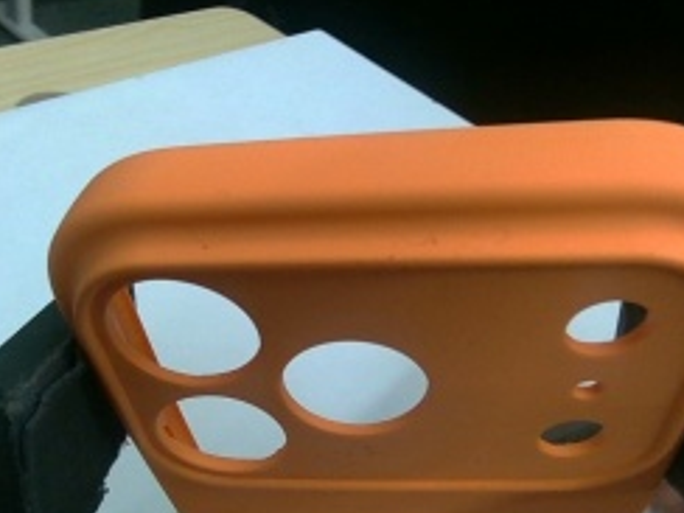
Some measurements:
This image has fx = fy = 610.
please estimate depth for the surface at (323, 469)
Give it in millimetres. Approximately 83 millimetres
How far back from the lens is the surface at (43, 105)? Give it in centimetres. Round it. Approximately 34 centimetres
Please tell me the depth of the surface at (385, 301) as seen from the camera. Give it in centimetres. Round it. Approximately 6 centimetres
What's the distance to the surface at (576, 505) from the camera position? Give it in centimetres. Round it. Approximately 8 centimetres
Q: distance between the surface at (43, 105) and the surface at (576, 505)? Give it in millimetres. Approximately 348 millimetres
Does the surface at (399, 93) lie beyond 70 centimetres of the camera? No
